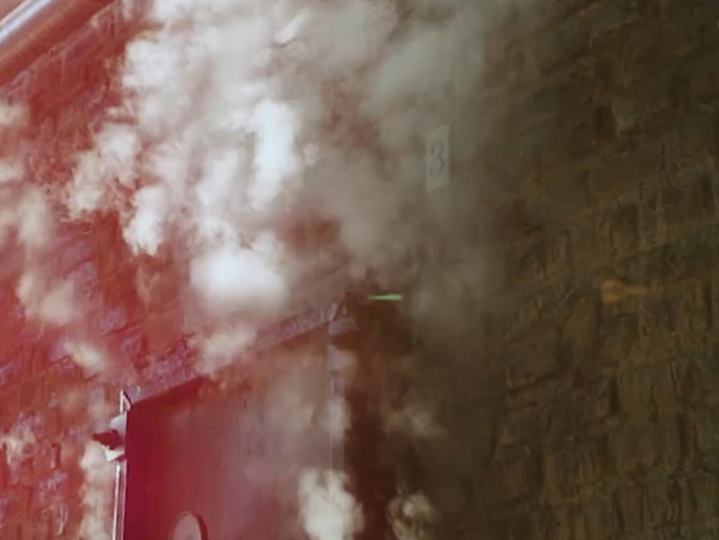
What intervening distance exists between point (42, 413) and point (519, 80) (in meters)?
2.58

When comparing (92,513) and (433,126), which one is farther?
(92,513)

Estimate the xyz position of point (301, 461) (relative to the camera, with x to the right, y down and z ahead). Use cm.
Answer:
(-18, 59, 432)

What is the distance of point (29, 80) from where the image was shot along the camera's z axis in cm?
639

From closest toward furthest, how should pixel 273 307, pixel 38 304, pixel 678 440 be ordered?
pixel 678 440 < pixel 273 307 < pixel 38 304

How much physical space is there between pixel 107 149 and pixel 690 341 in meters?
3.01

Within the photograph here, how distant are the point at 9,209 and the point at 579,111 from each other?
10.6 ft

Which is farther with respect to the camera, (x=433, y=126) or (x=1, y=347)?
(x=1, y=347)

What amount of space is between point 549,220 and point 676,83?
508mm

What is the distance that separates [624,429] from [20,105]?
3.81 meters

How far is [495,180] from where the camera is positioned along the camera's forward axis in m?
4.08

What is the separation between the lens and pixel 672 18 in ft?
12.2

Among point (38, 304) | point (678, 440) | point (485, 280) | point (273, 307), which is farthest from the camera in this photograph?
point (38, 304)

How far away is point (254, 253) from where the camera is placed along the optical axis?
16.0 ft

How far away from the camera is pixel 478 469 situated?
389 cm

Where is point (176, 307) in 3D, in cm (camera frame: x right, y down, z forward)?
(-67, 14, 511)

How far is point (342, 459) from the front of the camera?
4.08m

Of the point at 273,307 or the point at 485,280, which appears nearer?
the point at 485,280

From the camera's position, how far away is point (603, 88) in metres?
3.86

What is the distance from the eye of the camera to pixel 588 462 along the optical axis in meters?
3.59

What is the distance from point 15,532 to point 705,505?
3.21 meters

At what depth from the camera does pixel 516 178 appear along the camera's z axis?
402 cm

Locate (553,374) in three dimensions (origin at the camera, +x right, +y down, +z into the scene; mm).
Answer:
(515, 276, 3745)
